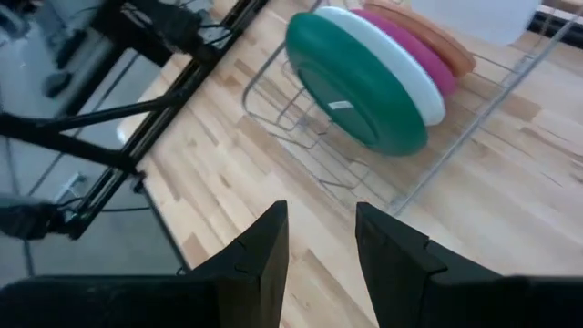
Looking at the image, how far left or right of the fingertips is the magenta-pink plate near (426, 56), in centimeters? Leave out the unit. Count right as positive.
+14.4
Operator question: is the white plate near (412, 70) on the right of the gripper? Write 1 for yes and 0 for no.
1
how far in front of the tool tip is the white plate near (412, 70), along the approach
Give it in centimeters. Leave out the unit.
23.0
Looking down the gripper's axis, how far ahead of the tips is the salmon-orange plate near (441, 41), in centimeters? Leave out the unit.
29.3
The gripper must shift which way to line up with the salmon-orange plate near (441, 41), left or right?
right
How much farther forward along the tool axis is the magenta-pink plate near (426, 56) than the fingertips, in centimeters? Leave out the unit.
27.1
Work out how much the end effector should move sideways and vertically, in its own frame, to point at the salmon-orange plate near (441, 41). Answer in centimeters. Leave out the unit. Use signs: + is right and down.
(+16.9, -7.3)
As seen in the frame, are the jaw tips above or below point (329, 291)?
above
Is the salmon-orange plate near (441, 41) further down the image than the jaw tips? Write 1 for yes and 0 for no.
0
